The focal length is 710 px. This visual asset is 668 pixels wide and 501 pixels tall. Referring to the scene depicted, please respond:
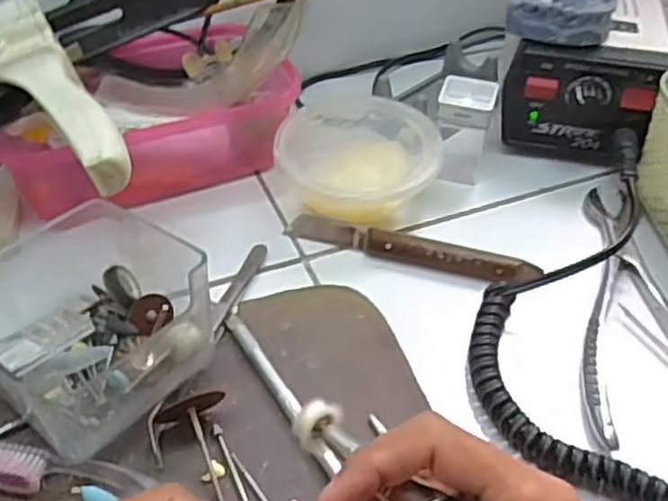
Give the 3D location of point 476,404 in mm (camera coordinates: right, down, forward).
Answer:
(69, 75, 353)

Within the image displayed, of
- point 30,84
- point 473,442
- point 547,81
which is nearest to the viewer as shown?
point 473,442

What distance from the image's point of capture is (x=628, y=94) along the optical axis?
448 mm

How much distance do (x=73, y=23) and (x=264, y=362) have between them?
0.23 metres

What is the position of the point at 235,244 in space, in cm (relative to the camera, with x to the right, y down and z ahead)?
(-6.1, -0.4, 43.2)

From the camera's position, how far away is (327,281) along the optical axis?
16.44 inches

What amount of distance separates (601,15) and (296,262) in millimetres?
245

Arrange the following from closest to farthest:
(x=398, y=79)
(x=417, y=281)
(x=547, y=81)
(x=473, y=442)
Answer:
(x=473, y=442) < (x=417, y=281) < (x=547, y=81) < (x=398, y=79)

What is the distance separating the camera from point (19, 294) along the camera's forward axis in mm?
352

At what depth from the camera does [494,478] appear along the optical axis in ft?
0.75

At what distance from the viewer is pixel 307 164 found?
440 mm

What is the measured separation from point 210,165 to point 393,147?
0.12 metres

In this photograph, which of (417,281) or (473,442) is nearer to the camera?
(473,442)

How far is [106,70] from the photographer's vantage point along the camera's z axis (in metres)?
0.48

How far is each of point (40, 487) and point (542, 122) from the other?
14.68 inches

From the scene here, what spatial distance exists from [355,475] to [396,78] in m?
0.40

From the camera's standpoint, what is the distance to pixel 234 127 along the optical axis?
0.45m

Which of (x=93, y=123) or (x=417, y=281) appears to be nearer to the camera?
(x=93, y=123)

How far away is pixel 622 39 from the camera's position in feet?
1.51

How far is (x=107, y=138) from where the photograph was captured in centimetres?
33.5

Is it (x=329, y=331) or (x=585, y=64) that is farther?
(x=585, y=64)

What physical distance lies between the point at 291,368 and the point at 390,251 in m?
0.10

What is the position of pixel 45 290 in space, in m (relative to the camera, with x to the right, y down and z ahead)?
(-0.149, 0.020, 0.361)
